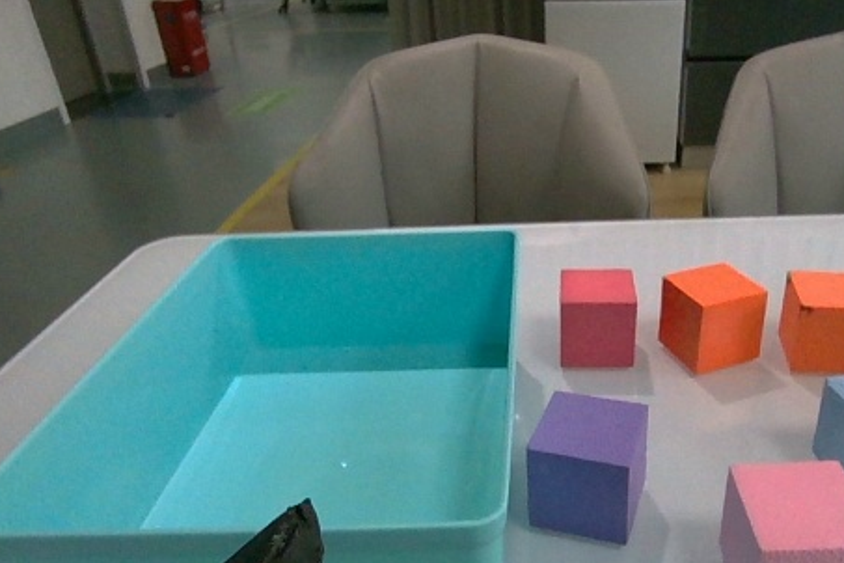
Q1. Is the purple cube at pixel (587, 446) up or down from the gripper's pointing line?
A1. Down.

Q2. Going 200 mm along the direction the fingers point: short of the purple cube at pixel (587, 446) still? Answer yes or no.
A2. Yes.

